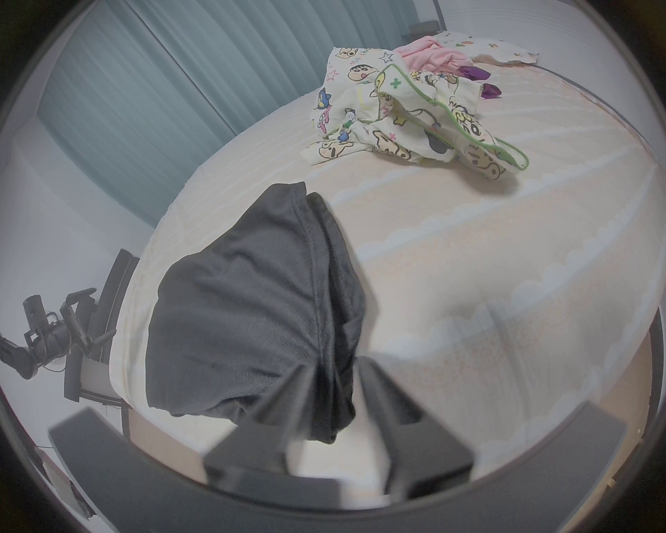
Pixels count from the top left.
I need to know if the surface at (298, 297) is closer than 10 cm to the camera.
No.
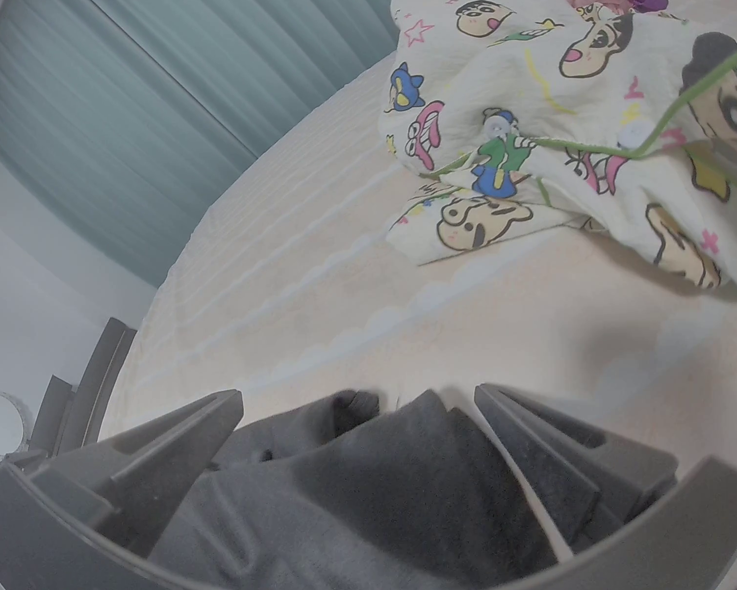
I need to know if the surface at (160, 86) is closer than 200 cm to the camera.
Yes.
